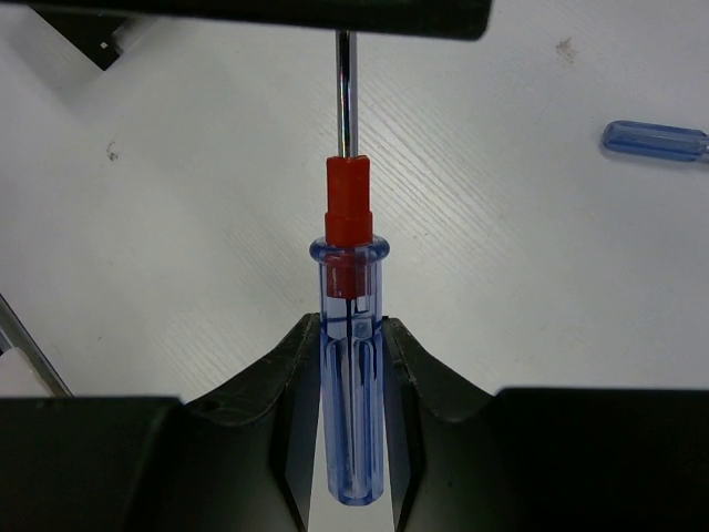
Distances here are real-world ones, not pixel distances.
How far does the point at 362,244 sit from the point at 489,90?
0.248 meters

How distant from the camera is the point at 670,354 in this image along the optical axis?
0.273m

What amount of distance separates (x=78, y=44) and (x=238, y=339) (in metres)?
0.259

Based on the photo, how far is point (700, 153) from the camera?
280mm

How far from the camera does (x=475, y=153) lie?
0.310 meters

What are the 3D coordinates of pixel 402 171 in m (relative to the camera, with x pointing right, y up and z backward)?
(0.037, 0.067, -0.315)

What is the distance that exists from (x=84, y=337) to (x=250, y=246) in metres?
0.144

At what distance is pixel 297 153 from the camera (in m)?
0.327

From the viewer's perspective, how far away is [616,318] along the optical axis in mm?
280

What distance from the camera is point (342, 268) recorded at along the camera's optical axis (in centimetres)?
12.4

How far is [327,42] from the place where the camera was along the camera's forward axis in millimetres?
339

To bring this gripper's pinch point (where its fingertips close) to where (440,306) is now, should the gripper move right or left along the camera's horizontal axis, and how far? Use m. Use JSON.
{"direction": "right", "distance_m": 0.061}

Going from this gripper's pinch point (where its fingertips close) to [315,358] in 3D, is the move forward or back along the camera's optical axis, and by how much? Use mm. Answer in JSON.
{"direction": "back", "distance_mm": 28}

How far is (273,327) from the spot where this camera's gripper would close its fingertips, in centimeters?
17.0

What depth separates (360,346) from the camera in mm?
132

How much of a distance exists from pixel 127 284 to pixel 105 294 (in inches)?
0.76

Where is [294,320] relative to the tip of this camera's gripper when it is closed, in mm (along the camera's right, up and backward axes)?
(-40, -19, -158)

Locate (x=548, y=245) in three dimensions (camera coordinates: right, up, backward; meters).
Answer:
(0.134, 0.013, -0.293)

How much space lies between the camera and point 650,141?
11.19 inches

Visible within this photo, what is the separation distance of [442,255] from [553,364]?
0.100m

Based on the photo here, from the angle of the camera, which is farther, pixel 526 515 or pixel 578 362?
pixel 578 362

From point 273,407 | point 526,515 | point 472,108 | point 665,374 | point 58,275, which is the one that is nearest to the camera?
point 526,515

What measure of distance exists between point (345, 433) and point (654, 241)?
25.9 centimetres

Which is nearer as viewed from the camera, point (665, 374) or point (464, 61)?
point (665, 374)

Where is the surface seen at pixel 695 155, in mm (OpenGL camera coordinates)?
(225, 71, -282)

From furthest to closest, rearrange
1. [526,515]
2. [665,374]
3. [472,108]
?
1. [472,108]
2. [665,374]
3. [526,515]

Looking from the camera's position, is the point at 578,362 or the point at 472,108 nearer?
the point at 578,362
